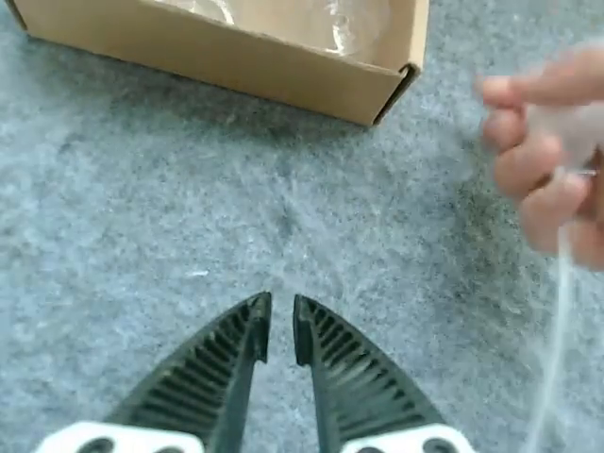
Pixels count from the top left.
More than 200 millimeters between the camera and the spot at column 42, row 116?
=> nope
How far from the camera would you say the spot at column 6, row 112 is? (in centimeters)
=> about 15.5 centimeters
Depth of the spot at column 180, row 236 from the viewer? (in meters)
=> about 0.156 meters
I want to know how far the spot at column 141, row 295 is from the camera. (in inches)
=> about 5.7 inches
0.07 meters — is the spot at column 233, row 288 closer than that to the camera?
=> nope
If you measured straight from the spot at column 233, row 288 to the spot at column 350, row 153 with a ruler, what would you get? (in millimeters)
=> about 77 millimeters
